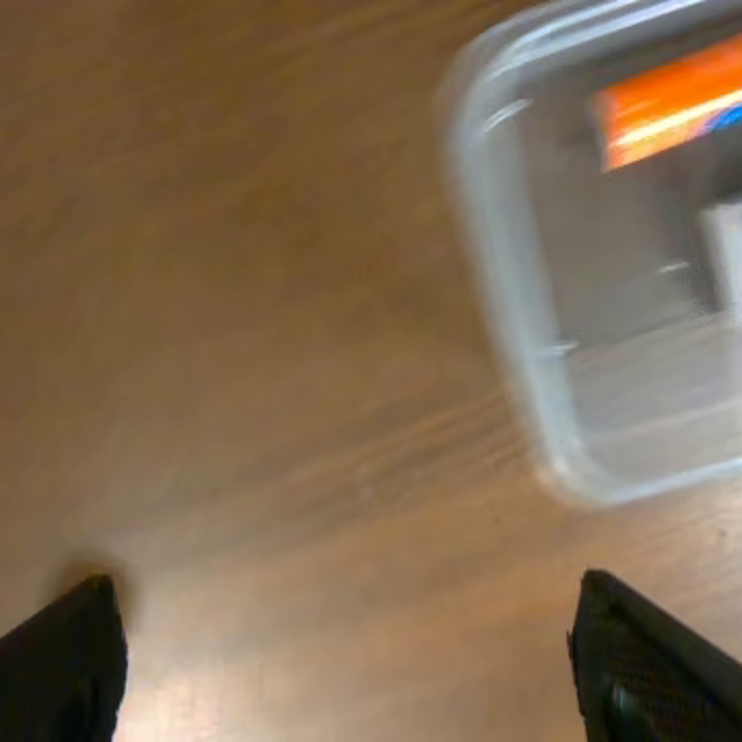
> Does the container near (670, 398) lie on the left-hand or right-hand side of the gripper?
right
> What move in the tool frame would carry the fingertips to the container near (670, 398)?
right: 13.7 cm, then down: 6.5 cm, then forward: 18.4 cm
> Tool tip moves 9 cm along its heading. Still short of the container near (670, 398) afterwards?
yes
